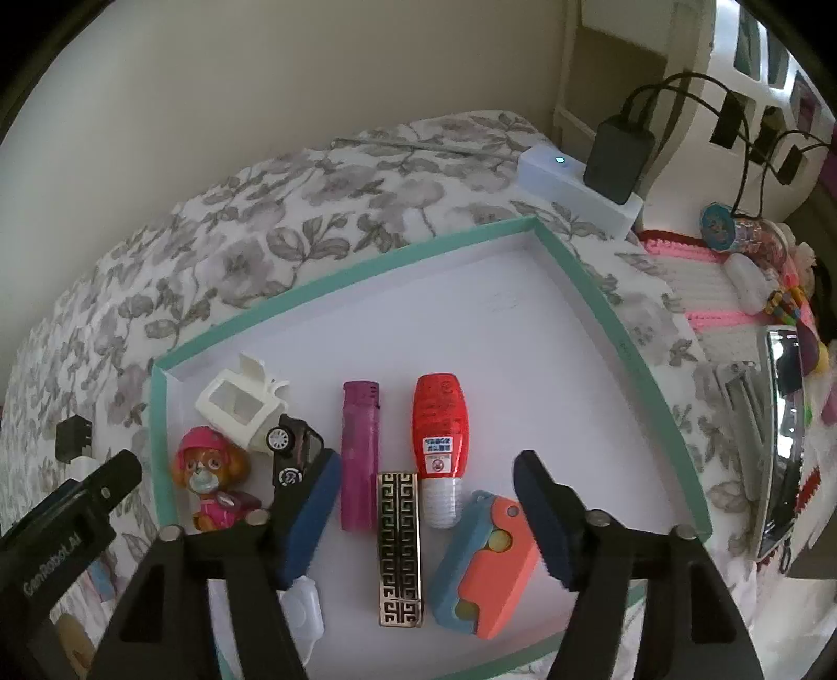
**Guess the length of the red bottle. Answer in mm. Tell me briefly.**
Physically, the red bottle is about 75 millimeters in length.

**Determine the physical width of the red bottle. Answer in mm. Tell me briefly.**
The breadth of the red bottle is about 25 millimeters.

**What's the distance between the black adapter seen at (623, 145) and the red bottle seen at (440, 414) in mm? Use a full sentence.**
Between the black adapter seen at (623, 145) and the red bottle seen at (440, 414), the distance is 227 millimeters.

